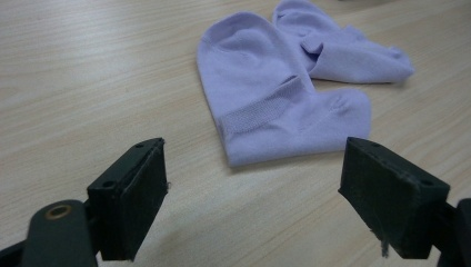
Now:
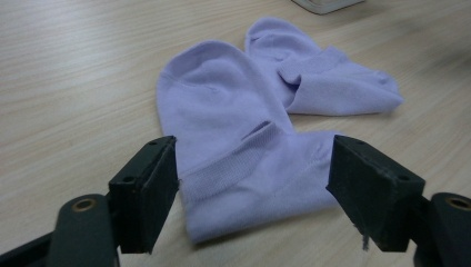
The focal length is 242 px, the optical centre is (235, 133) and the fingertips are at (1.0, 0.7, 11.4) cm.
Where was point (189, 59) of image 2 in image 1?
[225, 28]
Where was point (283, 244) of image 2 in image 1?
[306, 174]
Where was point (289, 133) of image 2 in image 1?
[311, 92]
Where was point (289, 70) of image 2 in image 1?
[311, 42]
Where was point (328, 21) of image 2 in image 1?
[346, 6]
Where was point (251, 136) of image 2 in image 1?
[281, 86]
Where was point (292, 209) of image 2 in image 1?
[314, 146]
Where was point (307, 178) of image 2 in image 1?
[327, 122]
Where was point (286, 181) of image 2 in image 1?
[309, 125]
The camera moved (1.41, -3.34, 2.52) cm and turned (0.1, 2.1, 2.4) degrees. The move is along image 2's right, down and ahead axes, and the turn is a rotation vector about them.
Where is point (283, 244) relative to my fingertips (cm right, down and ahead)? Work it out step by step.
Same point in image 1: (306, 174)
Lens distortion: small
Corrected for the turn = (306, 174) rotated by (-0.1, -2.1, -2.4) degrees = (298, 171)
Parallax in y = 171 − 244 = -73 px
Pixels from centre = 171 − 133 = 38 px
Depth = (focal length × move down − pixels from centre × move ahead) ÷ parallax = (242 × (-3.34) − 38 × 2.52) ÷ (-73) = (-808.28 − 95.76) ÷ (-73) = -904.04 ÷ (-73) = 12.4 cm
Right of the camera = (x − centre x) × depth ÷ focal length = (283 − 235) × 12.4 ÷ 242 = 2.5 cm
Down from the camera = (y − centre y) × depth ÷ focal length = (244 − 133) × 12.4 ÷ 242 = 5.7 cm
Offset = (right, down, depth) − fingertips = (2.5, 5.7, 12.4) − (1.0, 0.7, 11.4) = (1.5, 5.0, 1.0) cm
Between the fingers? no
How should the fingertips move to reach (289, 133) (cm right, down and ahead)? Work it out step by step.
Same point in image 1: (311, 92)
Lens distortion: small
Corrected for the turn = (311, 92) rotated by (-0.1, -2.1, -2.4) degrees = (300, 90)
Parallax in y = 90 − 133 = -43 px
Pixels from centre = 90 − 133 = -43 px
Depth = (focal length × move down − pixels from centre × move ahead) ÷ parallax = (242 × (-3.34) − (-43) × 2.52) ÷ (-43) = (-808.28 − (-108.36)) ÷ (-43) = -699.92 ÷ (-43) = 16.3 cm
Right of the camera = (x − centre x) × depth ÷ focal length = (289 − 235) × 16.3 ÷ 242 = 3.6 cm
Down from the camera = (y − centre y) × depth ÷ focal length = (133 − 133) × 16.3 ÷ 242 = 0.0 cm
Offset = (right, down, depth) − fingertips = (3.6, 0.0, 16.3) − (1.0, 0.7, 11.4) = (2.6, -0.7, 4.9) cm
Between the fingers? no
